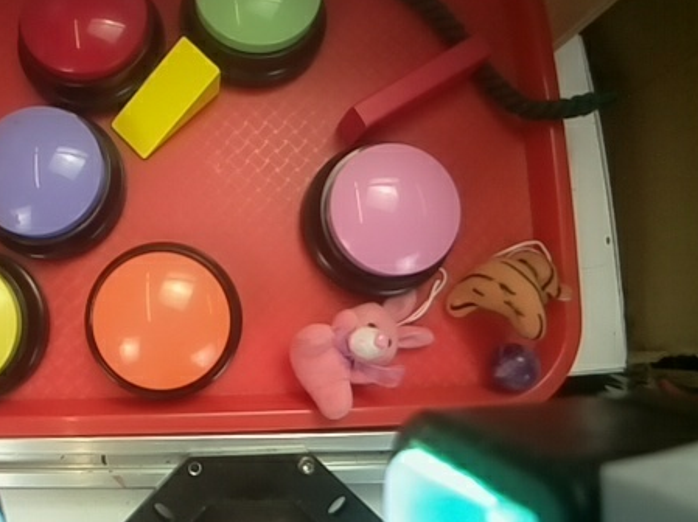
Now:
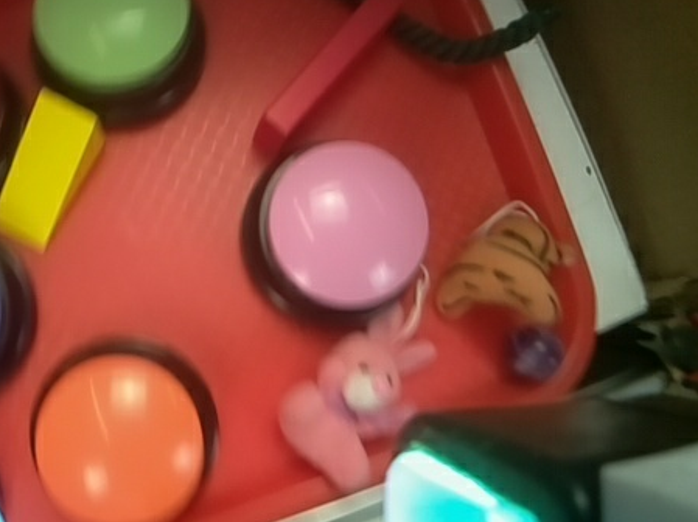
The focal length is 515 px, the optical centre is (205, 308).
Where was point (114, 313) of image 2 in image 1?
[182, 229]
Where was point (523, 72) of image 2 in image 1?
[574, 140]
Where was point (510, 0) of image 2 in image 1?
[582, 79]
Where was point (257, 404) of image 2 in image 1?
[274, 338]
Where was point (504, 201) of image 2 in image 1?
[527, 238]
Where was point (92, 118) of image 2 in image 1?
[215, 71]
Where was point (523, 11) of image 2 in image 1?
[589, 90]
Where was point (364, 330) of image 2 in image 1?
[381, 303]
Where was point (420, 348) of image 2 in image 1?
[421, 332]
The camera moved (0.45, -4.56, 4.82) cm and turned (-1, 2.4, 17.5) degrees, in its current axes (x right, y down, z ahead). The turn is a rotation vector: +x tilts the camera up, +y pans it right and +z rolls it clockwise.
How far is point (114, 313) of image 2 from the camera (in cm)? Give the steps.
In image 1: (182, 229)
Lens distortion: small
Corrected for the turn = (182, 229) rotated by (1, -2.4, -17.5) degrees = (136, 234)
Shift in y = 234 - 313 = -79 px
Pixels from centre = 234 - 308 = -74 px
Depth = (focal length * move down - pixels from centre * move ahead) / shift = (515 * (-4.56) - (-74) * 4.82) / (-79) = (-2348.4 - (-356.68)) / (-79) = -1991.72 / (-79) = 25.2 cm
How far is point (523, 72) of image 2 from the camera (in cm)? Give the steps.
In image 1: (574, 140)
Lens distortion: too large to triangulate
Depth: about 26.8 cm
